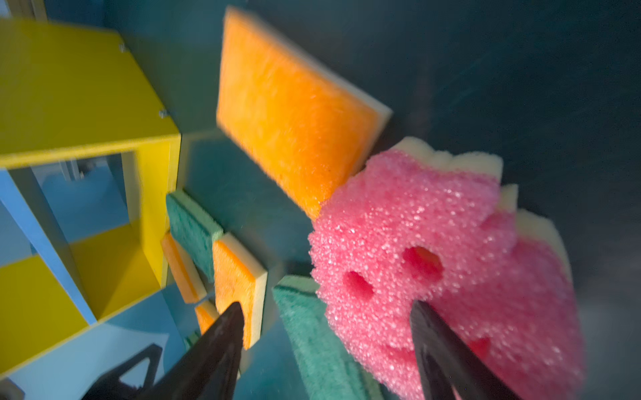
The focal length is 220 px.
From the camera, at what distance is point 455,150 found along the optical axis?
95 mm

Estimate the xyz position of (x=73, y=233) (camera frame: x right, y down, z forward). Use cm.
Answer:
(-69.8, 13.6, 62.9)

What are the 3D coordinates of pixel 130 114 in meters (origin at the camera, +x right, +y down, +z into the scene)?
(-0.220, -0.073, 0.257)

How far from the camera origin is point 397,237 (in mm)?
87

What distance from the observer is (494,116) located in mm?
85

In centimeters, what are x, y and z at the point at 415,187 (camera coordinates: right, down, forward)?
(3.3, 0.2, 8.1)

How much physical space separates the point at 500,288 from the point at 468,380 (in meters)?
0.03

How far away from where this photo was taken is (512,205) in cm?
7.8

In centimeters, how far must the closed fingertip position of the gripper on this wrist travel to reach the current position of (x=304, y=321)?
9.2

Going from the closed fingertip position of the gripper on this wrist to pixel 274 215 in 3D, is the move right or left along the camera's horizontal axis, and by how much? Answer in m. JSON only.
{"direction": "left", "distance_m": 0.040}

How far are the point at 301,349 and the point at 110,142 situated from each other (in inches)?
10.31

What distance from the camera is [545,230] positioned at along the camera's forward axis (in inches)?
3.05

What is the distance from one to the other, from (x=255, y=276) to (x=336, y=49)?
194 millimetres

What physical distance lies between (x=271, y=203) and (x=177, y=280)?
334mm

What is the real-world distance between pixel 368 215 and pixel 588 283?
3.15 inches

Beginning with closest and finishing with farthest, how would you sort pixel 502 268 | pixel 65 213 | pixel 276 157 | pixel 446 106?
pixel 502 268 < pixel 446 106 < pixel 276 157 < pixel 65 213

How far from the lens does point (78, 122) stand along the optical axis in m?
0.22

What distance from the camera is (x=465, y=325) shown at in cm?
8.1

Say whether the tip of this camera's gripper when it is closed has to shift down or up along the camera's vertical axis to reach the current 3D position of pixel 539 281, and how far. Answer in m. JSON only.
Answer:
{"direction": "up", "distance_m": 0.022}

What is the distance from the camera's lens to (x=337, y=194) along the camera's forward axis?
0.10 metres

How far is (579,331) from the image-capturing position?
0.07 metres

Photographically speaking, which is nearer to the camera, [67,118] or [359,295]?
[359,295]

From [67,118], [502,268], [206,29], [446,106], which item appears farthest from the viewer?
[67,118]

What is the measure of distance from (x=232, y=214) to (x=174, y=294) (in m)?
0.47

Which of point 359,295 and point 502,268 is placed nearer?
point 502,268

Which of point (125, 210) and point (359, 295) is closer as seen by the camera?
point (359, 295)

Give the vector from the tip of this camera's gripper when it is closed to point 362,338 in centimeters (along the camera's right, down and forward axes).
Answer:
(2.0, 2.0, 1.4)
